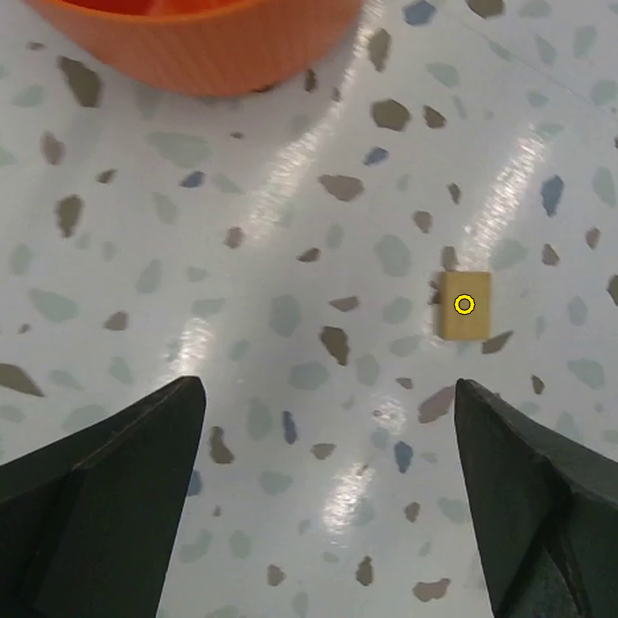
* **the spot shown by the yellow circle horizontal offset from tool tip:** 0.059m right
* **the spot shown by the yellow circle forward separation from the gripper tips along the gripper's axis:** 0.081m
